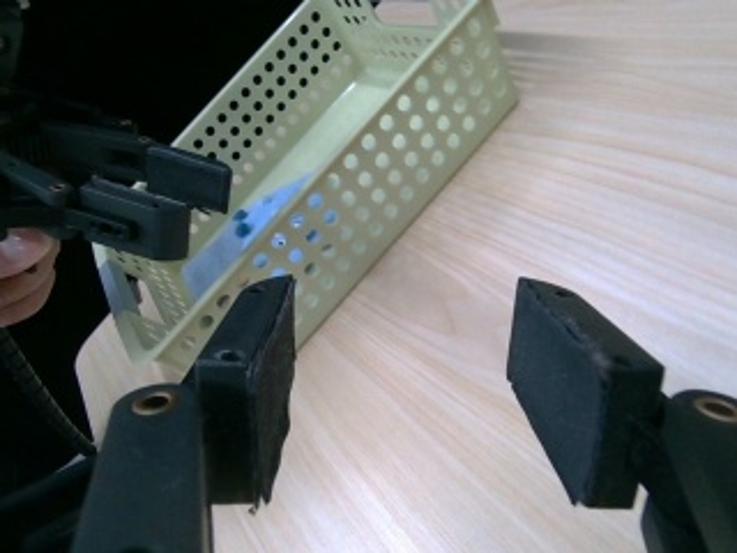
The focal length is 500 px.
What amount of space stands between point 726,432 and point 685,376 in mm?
161

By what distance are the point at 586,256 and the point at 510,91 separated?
136 mm

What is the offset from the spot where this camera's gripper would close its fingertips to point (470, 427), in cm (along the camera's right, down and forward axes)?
(4.3, 6.5, 12.4)

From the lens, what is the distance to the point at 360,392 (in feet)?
0.925

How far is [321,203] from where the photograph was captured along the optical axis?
0.918ft

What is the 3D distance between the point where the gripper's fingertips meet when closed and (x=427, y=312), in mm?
177

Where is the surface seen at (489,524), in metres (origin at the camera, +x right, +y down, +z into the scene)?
(0.051, 0.104, 0.210)

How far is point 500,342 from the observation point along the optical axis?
252 mm

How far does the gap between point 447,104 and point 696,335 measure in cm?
18.1

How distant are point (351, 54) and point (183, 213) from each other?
0.335 metres

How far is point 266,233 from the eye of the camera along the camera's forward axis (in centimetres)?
26.8

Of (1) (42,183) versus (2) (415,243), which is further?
(2) (415,243)

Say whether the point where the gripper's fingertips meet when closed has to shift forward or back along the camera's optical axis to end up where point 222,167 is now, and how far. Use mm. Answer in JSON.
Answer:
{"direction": "forward", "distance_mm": 118}

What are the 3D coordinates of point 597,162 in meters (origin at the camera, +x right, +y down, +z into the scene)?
(0.126, -0.063, 0.279)

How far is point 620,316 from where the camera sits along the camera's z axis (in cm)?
22.7

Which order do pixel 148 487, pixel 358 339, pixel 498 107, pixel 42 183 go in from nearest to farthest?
pixel 148 487, pixel 42 183, pixel 358 339, pixel 498 107

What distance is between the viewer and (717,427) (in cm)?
6.3

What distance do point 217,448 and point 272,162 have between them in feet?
1.384

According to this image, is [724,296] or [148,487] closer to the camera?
[148,487]

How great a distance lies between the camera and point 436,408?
25.1cm

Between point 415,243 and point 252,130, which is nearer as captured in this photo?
point 415,243

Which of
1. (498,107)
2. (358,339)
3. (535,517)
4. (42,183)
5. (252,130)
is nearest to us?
(42,183)

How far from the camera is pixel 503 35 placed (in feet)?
1.282

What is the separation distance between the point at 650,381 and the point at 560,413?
1.8 centimetres

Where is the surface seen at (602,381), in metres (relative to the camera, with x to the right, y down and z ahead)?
(0.032, 0.014, 0.070)

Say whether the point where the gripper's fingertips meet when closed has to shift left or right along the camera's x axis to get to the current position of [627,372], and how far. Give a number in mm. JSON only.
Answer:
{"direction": "right", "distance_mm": 29}

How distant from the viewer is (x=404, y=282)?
309mm
